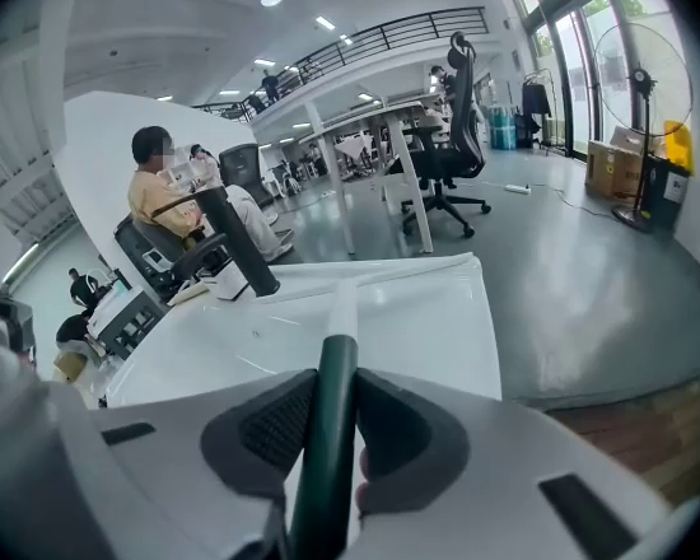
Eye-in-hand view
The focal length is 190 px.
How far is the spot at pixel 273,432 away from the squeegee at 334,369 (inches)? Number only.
1.9
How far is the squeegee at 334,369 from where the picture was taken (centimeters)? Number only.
10.3
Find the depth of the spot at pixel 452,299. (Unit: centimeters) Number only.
18.4
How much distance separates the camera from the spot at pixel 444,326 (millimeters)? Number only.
167
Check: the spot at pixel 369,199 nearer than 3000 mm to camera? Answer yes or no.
Yes.
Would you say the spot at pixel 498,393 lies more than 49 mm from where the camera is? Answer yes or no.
Yes.
